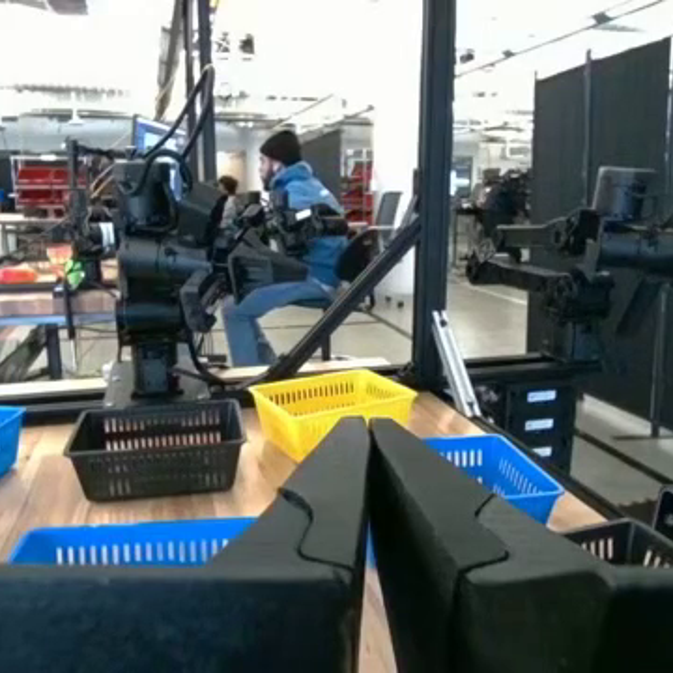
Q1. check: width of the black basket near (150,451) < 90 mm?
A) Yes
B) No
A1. B

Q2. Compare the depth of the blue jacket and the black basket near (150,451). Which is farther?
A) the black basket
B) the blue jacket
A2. B

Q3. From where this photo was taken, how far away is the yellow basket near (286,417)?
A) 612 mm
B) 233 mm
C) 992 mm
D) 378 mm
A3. A

